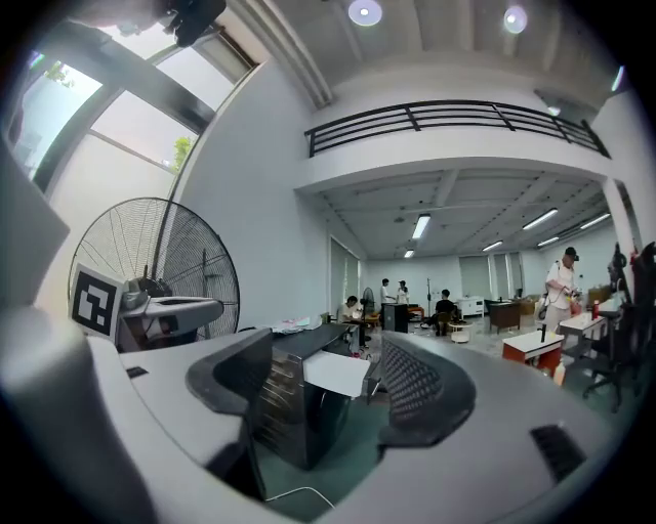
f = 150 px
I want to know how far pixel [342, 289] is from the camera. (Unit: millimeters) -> Around 4135 millimeters.
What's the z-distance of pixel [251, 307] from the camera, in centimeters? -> Around 119.3 centimeters.
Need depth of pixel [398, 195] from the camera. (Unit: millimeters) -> Around 2351 millimeters.
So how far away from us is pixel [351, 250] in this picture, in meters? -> Around 4.551 meters.
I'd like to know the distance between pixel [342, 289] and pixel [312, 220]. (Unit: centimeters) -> Around 239.6 centimeters.
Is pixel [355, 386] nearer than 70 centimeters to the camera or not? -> Yes.
